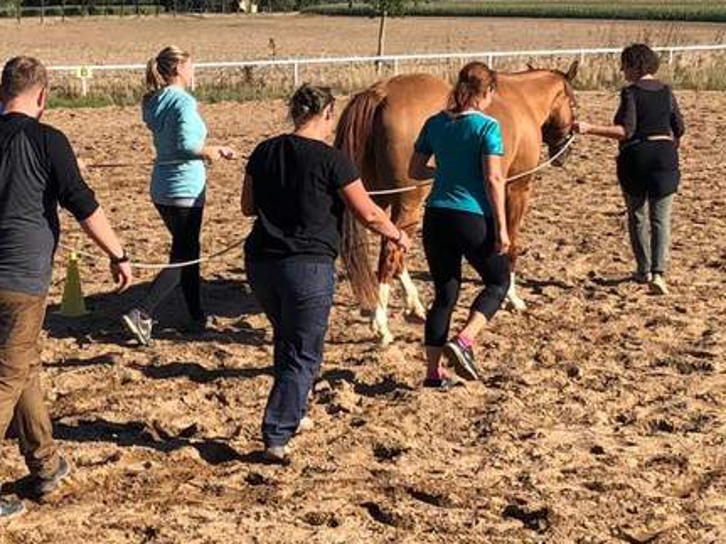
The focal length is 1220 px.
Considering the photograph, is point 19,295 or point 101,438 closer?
point 19,295

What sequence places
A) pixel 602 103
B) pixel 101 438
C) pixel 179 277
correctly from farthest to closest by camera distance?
pixel 602 103, pixel 179 277, pixel 101 438

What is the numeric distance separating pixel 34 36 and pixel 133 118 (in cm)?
6221

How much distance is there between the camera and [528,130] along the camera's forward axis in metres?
8.87

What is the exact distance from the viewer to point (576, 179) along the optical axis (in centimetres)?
1447

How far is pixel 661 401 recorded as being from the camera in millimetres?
6757

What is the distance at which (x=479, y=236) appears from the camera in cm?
661

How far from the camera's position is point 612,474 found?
572 cm

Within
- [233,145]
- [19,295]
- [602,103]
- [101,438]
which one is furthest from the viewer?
[602,103]

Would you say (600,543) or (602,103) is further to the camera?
(602,103)

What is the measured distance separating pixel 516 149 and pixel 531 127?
0.33 m

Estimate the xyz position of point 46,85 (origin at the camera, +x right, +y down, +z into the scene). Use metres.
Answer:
(-1.34, -0.79, 5.10)

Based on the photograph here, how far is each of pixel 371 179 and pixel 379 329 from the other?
1.01 m

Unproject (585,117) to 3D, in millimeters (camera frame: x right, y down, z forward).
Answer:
(3583, -2505, 19941)

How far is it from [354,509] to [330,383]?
1867 millimetres

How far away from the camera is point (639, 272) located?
9.52 m

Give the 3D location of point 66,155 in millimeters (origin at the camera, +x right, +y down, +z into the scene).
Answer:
(-1197, -470, 4874)

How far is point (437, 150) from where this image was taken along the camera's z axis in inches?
263

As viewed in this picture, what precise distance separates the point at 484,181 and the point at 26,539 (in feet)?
9.89

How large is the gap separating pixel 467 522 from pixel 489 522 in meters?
0.09

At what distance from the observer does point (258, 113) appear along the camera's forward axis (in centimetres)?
2123

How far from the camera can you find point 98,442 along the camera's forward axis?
605cm
